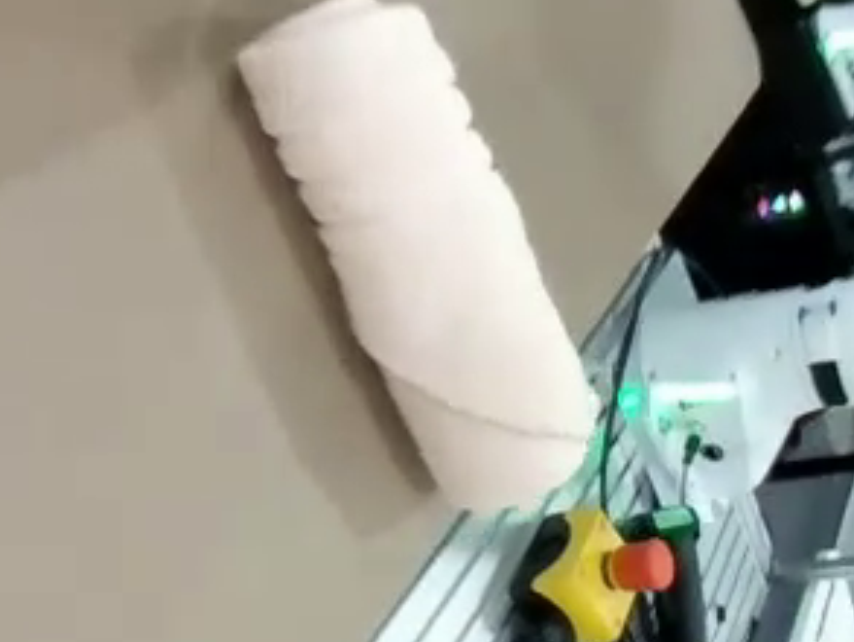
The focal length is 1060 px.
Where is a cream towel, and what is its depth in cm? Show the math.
Position in the image: (421, 246)
Edges: (318, 6), (538, 499)
Size in pixels = sqrt((538 - 318)**2 + (499 - 6)**2) = 540 px
True size ~ 21.2 cm
Depth = focal length * true size / size in pixels = 1060 * 21.2 / 540 = 41.6 cm
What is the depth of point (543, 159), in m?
0.581
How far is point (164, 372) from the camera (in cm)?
35.3
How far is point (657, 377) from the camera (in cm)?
93.8
